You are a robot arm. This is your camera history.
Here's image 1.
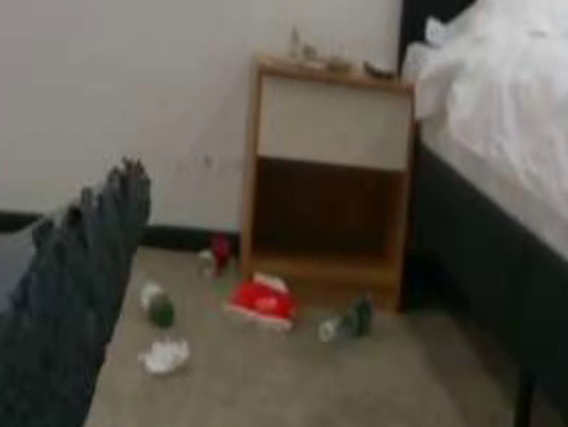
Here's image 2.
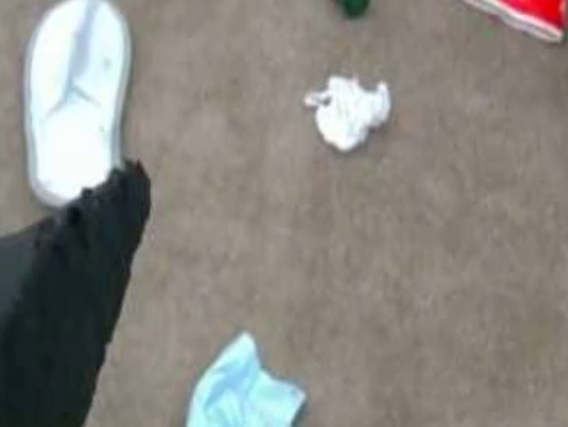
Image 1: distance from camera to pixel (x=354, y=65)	1.8 metres
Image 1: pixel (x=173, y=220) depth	2.1 metres
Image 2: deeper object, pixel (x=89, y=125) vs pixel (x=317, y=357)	pixel (x=89, y=125)
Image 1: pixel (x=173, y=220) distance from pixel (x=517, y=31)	1.0 metres
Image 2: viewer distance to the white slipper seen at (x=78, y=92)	0.8 metres
